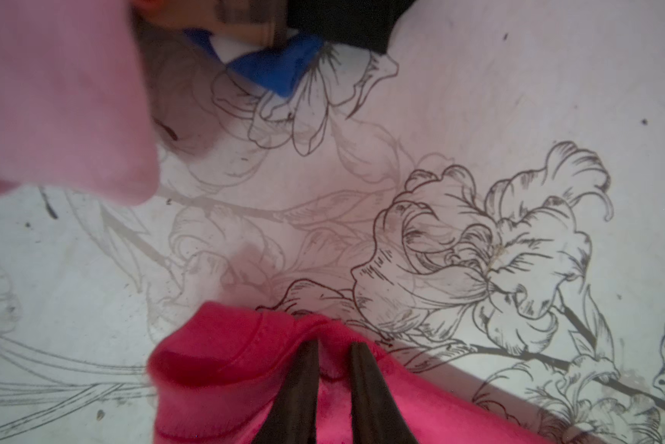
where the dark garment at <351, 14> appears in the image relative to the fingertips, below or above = above
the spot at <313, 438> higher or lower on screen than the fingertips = lower
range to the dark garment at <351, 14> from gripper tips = 10.2 centimeters
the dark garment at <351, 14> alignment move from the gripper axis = right by 0.4 centimeters and up by 10.0 centimeters
